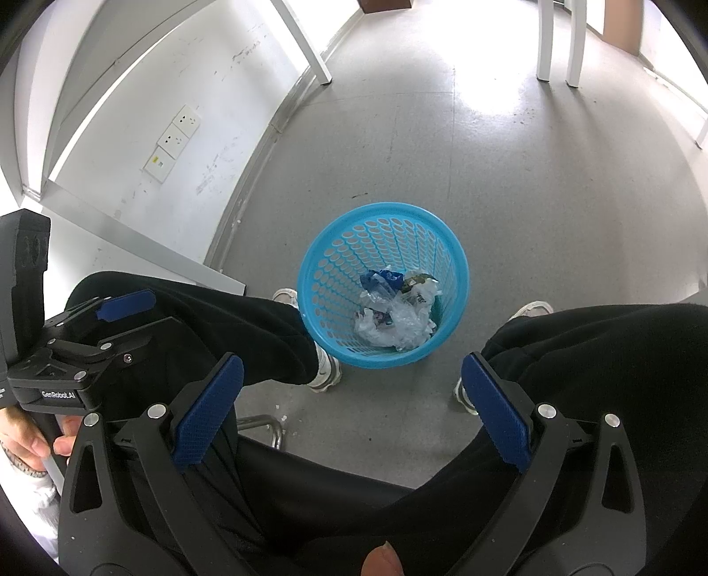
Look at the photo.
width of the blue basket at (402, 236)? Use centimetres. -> 26.5 centimetres.
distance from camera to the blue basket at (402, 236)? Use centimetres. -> 49.7 centimetres.
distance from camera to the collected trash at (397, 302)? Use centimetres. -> 53.8 centimetres.
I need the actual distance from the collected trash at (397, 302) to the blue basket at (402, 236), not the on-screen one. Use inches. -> 5.2 inches.
